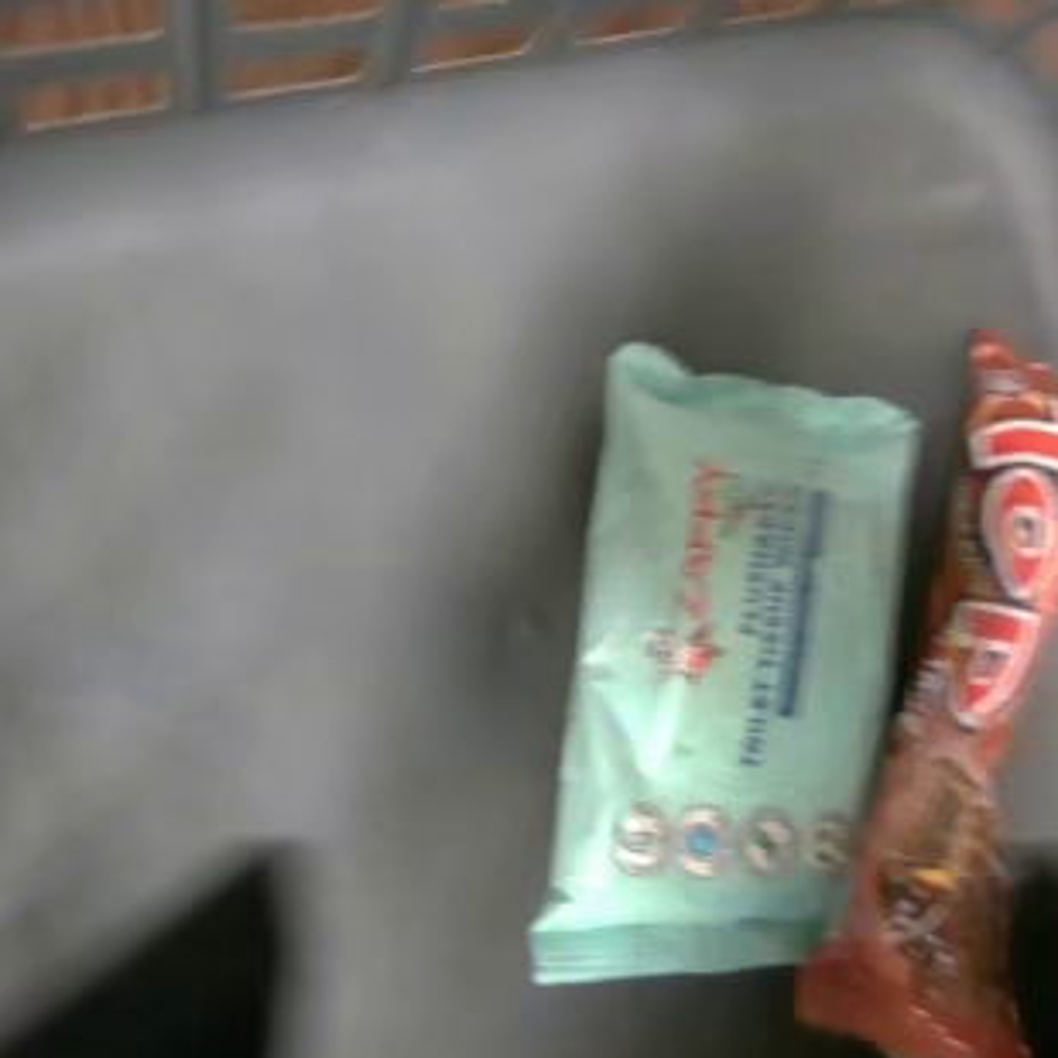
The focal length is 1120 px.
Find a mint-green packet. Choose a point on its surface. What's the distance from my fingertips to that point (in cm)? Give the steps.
Where the fingertips would meet: at (628, 901), depth ≈ 9.5 cm
Mint-green packet: at (754, 474), depth ≈ 24.2 cm
Ahead = object depth - fingertip depth = 24.2 - 9.5 = 14.7 cm
Right of the fingertips ≈ 2.6 cm
Down from the fingertips ≈ -4.1 cm
Distance = sqrt(ahead^2 + right^2 + down^2) = sqrt(14.7^2 + 2.6^2 + (-4.1)^2) = 15.5 cm
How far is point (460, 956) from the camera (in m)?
0.228
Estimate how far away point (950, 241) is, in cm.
28.7
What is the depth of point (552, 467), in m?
0.242
